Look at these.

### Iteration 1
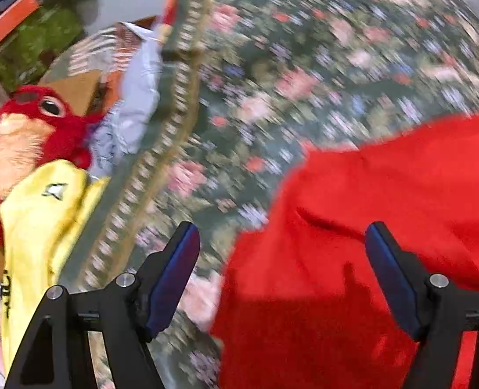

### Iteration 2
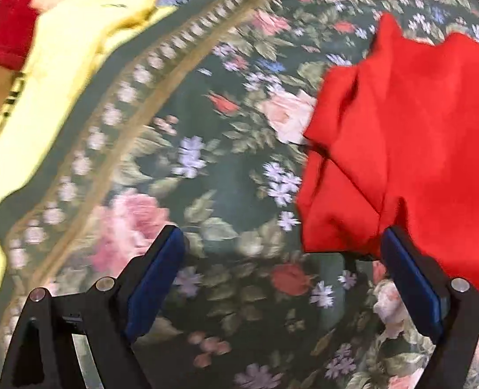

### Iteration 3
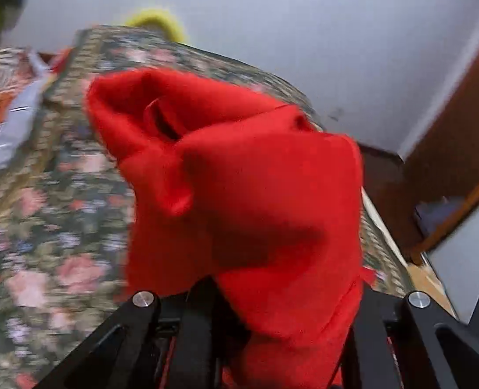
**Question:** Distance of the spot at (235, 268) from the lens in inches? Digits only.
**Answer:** 2.8

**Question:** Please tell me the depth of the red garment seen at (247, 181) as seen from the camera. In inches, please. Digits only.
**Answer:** 2.2

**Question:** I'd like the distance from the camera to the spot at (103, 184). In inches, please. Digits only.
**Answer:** 15.1

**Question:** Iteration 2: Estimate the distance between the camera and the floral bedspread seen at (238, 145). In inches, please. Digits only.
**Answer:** 6.6

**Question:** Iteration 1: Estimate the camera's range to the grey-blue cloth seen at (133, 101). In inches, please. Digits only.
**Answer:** 14.1

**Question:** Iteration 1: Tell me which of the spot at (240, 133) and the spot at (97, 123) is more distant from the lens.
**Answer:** spot at (97, 123)

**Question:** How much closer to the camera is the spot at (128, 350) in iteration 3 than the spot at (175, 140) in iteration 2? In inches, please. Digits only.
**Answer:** 4.4

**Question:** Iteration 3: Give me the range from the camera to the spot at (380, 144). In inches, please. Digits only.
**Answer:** 78.1

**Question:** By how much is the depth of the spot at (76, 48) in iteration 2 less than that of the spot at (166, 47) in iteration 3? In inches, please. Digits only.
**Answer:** 15.9

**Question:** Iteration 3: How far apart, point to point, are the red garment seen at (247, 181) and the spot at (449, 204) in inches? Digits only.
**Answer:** 73.6

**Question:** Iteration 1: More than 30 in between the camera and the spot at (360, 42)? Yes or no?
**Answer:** no

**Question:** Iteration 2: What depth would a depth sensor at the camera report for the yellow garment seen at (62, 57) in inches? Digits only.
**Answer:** 6.8

